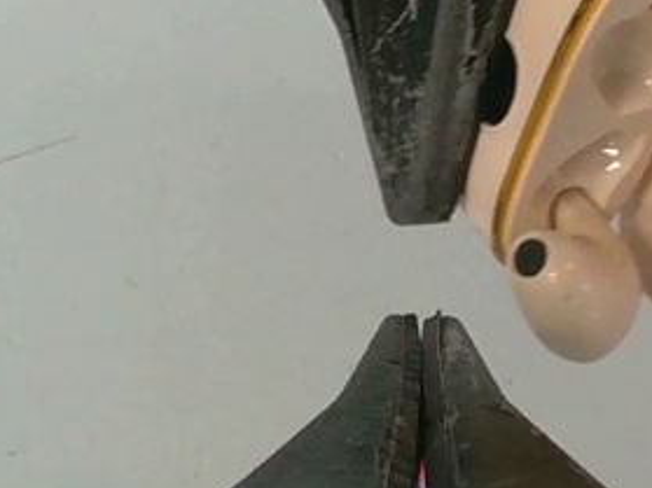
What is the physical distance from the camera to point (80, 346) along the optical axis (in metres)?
0.372

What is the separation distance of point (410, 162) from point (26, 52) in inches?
11.12

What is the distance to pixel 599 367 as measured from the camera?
408 millimetres

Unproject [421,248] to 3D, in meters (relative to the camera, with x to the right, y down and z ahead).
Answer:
(0.039, 0.002, 0.400)

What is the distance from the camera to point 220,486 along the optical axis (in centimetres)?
37.5

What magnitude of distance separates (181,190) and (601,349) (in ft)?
0.915

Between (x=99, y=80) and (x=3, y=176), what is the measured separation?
0.162 ft

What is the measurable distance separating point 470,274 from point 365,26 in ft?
0.906

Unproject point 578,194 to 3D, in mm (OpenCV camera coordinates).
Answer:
(33, -6, 128)

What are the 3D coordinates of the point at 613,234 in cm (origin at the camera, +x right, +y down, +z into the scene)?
(3.7, -0.1, 12.5)

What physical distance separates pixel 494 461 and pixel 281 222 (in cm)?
30.5

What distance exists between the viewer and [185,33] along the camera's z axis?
1.289 ft

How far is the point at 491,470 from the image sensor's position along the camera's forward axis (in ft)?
0.284

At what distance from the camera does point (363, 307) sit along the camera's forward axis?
39.3 centimetres

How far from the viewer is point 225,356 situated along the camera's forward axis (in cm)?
38.1

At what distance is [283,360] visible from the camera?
0.385m

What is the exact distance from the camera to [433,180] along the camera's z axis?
0.131m
